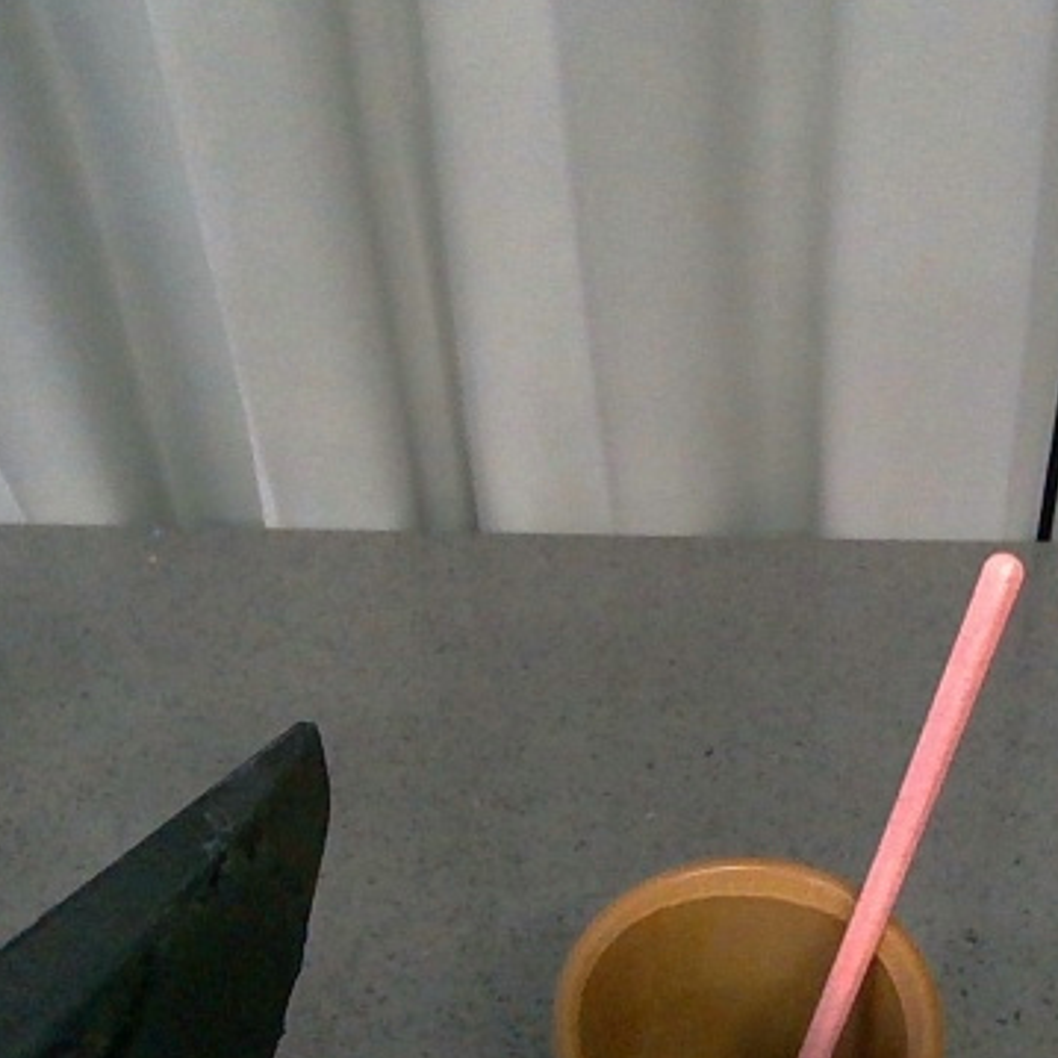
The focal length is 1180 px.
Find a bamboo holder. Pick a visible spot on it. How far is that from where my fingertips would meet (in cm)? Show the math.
Where the fingertips would meet: at (782, 759), depth ≈ 10.0 cm
Bamboo holder: at (750, 1027), depth ≈ 30.0 cm
Forward = object depth − fingertip depth = 30.0 − 10.0 = 20.0 cm
Right of the fingertips ≈ 0.7 cm
Down from the fingertips ≈ 11.4 cm
Total distance = √(forward² + right² + down²) = √(20.0² + 0.7² + 11.4²) = 23.0 cm
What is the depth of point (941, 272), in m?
0.575
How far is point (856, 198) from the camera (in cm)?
56.1
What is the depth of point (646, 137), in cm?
54.9
